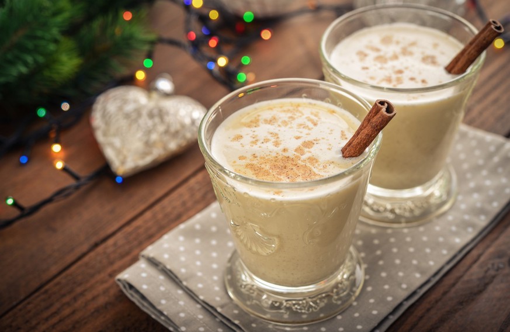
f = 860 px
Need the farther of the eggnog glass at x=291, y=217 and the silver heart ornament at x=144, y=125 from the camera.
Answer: silver heart ornament
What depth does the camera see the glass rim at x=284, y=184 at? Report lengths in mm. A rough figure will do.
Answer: 380
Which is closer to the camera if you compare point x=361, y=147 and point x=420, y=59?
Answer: point x=361, y=147
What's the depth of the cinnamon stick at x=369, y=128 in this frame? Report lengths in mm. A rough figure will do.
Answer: 392
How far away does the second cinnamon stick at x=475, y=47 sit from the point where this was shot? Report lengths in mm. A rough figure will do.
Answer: 442
